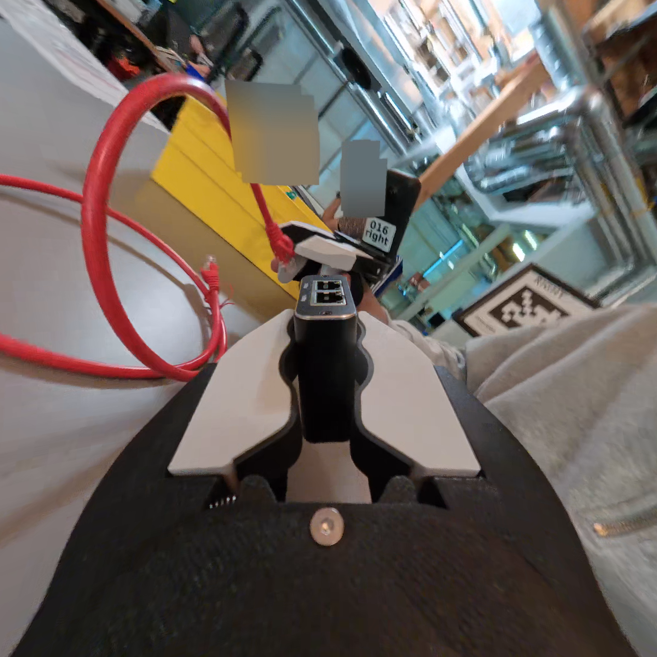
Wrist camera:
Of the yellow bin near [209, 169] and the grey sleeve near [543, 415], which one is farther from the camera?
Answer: yellow bin
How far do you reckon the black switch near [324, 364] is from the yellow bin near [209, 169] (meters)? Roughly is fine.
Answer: 0.34
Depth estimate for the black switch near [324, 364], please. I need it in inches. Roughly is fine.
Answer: 4
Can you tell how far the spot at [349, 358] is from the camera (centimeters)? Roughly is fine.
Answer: 10
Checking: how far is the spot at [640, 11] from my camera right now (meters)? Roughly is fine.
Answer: 1.81
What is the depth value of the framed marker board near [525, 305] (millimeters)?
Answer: 843
